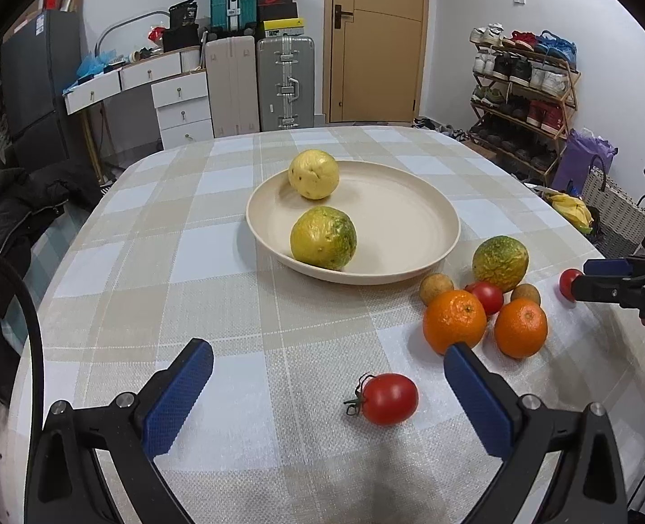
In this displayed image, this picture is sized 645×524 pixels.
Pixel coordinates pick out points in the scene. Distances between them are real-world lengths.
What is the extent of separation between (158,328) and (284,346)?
0.108m

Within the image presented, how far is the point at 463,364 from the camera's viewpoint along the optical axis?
8.8cm

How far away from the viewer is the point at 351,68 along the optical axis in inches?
80.87

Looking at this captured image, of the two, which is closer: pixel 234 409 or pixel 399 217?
pixel 234 409

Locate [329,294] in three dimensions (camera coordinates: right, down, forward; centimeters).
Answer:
(0.6, 2.7, 22.9)

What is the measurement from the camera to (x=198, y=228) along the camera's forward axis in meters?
0.299

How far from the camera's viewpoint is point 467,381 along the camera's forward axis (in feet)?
0.275

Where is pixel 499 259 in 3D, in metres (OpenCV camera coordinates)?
(0.150, -0.002, 0.200)

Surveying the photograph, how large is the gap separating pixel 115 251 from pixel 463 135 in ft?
7.755

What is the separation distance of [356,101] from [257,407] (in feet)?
8.904

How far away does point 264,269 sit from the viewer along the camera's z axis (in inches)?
9.85

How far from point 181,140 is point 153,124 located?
15.36 inches

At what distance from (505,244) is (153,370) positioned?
30.2cm

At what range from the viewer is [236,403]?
157 mm

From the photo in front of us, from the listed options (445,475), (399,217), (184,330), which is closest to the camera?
(445,475)

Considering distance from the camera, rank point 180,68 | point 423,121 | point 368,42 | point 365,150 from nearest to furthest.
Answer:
point 365,150, point 180,68, point 368,42, point 423,121

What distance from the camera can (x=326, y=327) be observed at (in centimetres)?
20.5

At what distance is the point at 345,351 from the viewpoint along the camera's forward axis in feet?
0.620

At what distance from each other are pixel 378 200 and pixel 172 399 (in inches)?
12.38

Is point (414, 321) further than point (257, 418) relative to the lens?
Yes

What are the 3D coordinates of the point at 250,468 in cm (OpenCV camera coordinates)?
(-4.3, 12.1, 12.4)

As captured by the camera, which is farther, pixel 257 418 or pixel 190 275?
pixel 190 275

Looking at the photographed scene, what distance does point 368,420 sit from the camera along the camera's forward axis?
0.141 m
